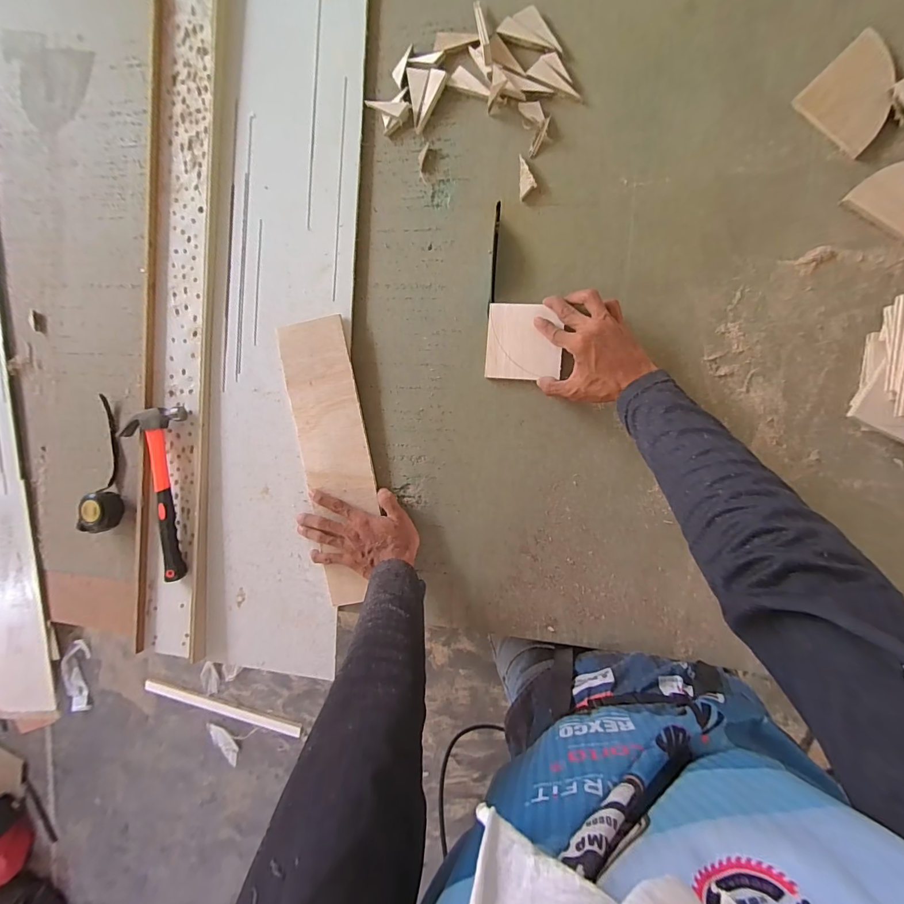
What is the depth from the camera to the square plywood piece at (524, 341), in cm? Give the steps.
Opposite edges: (523, 303), (523, 381)
Real size across the view ≈ 10.5 cm
Size in pixels = 381 − 303 = 78 px
Focal length ≈ 400 px
Distance = focal length × real size ÷ size in pixels = 400 × 10.5 ÷ 78 = 53.8 cm
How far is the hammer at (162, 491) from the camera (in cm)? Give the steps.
Opposite edges: (166, 408), (165, 582)
Real size across the view ≈ 27.4 cm
Size in pixels = √((166 − 165)² + (582 − 408)²) = 174 px
Distance = focal length × real size ÷ size in pixels = 400 × 27.4 ÷ 174 = 63.0 cm
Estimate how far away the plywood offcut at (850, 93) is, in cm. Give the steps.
Opposite edges: (886, 43), (811, 125)
Real size across the view ≈ 12.9 cm
Size in pixels = √((886 − 811)² + (125 − 43)²) = 111 px
Distance = focal length × real size ÷ size in pixels = 400 × 12.9 ÷ 111 = 46.5 cm
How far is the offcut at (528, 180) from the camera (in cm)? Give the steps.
Opposite edges: (520, 154), (520, 201)
Real size across the view ≈ 6.3 cm
Size in pixels = 201 − 154 = 47 px
Distance = focal length × real size ÷ size in pixels = 400 × 6.3 ÷ 47 = 53.6 cm
